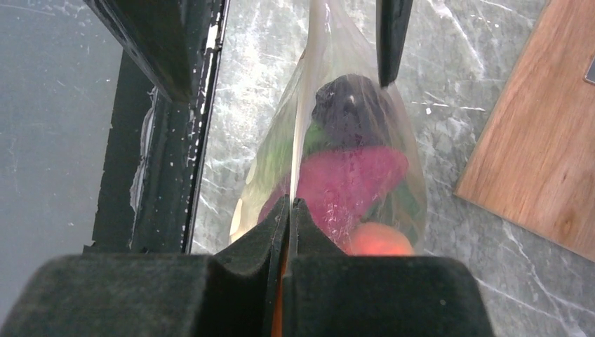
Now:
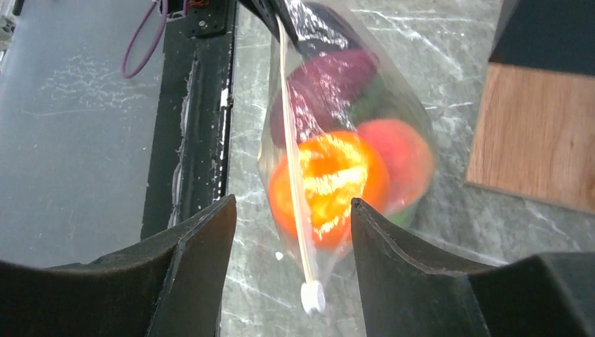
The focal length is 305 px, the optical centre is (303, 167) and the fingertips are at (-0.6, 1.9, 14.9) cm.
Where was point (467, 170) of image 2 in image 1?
[460, 181]
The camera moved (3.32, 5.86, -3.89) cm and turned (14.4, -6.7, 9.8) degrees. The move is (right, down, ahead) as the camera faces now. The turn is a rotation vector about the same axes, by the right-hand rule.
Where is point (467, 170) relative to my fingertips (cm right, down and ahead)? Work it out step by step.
Match in image 1: (460, 181)
Lens distortion: small
Corrected for the turn = (460, 181) rotated by (-14.4, 6.7, -9.8) degrees = (522, 230)
Disparity in y = 230 − 170 = 60 px
Pixels from centre = 230 − 167 = 63 px
Depth = (focal length × move down − pixels from centre × move ahead) ÷ disparity = (305 × 5.86 − 63 × (-3.89)) ÷ 60 = (1787.3 − (-245.07)) ÷ 60 = 2032.37 ÷ 60 = 33.9 cm
Right of the camera ≈ 18.4 cm
Down from the camera ≈ 0.4 cm
From the fingertips = (right, down, depth) − fingertips = (18.4, 0.4, 33.9) − (-0.6, 1.9, 14.9) = (19.0, -1.5, 19.0) cm
Would closing now pinch that exact spot? no
